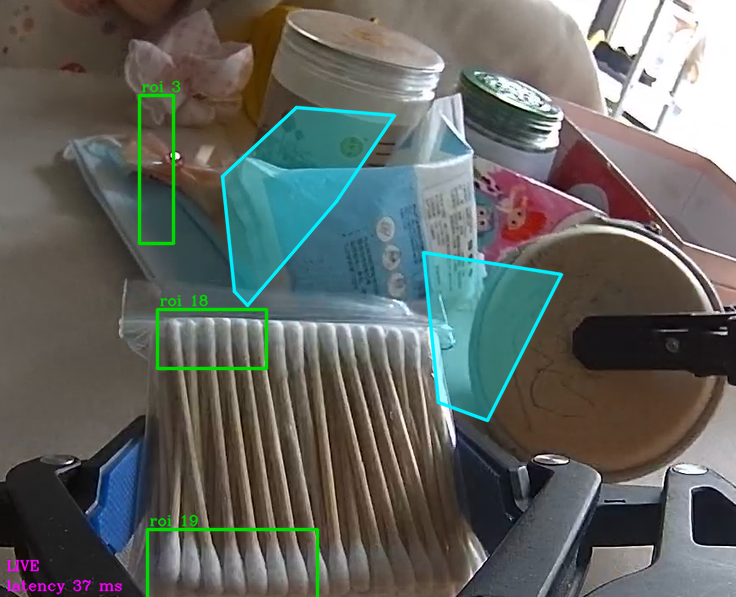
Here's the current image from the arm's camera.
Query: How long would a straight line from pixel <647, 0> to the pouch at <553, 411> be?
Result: Looks like 258cm.
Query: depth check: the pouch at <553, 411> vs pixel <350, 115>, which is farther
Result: Pixel <350, 115> is more distant.
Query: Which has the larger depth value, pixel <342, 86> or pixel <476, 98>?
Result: Pixel <476, 98> sits farther back.
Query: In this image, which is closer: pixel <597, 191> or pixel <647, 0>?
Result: pixel <597, 191>
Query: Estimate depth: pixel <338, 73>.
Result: The depth is 25cm.
